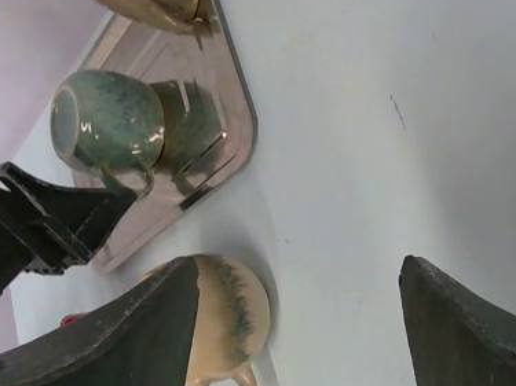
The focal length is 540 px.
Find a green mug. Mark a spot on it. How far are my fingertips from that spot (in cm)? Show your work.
Where the fingertips would meet: at (299, 266), depth ≈ 14.9 cm
Green mug: at (106, 118), depth ≈ 50.6 cm
Ahead = object depth - fingertip depth = 50.6 - 14.9 = 35.7 cm
Right of the fingertips ≈ -18.4 cm
Down from the fingertips ≈ -9.8 cm
Distance = sqrt(ahead^2 + right^2 + down^2) = sqrt(35.7^2 + (-18.4)^2 + (-9.8)^2) = 41.3 cm
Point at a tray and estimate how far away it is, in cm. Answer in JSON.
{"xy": [207, 105], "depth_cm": 49.7}
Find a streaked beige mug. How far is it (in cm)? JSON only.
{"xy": [231, 331], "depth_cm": 39.5}
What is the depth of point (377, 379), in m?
0.37
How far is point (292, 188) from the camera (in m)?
0.42
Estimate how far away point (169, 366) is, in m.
0.12
